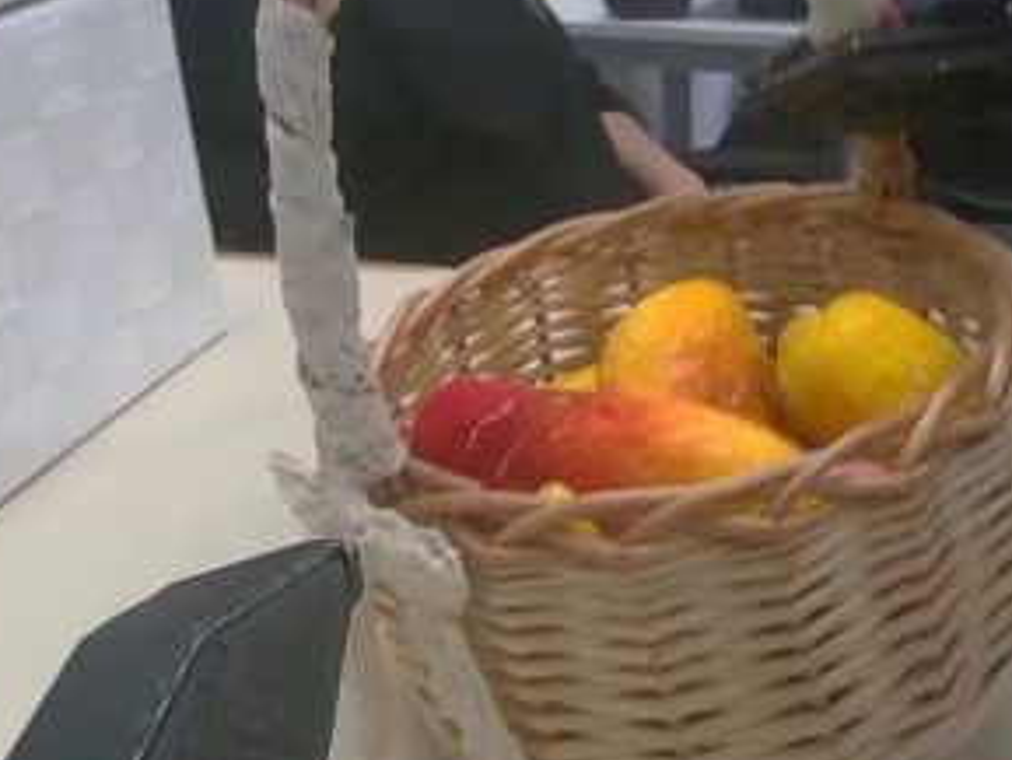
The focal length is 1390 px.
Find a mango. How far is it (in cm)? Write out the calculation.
Position in the image: (688, 344)
Edges: (616, 326), (767, 358)
Size in pixels = sqrt((767 - 616)^2 + (358 - 326)^2) = 154 px
Real size: about 4.4 cm
Depth = focal length * real size / size in pixels = 1390 * 4.4 / 154 = 39.7 cm
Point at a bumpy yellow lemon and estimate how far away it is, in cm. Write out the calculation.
Position in the image: (859, 362)
Edges: (778, 393), (937, 328)
Size in pixels = sqrt((937 - 778)^2 + (393 - 328)^2) = 172 px
Real size: about 4.7 cm
Depth = focal length * real size / size in pixels = 1390 * 4.7 / 172 = 38.0 cm
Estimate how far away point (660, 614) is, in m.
0.30
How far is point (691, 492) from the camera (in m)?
0.29
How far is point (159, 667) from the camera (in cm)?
7.3
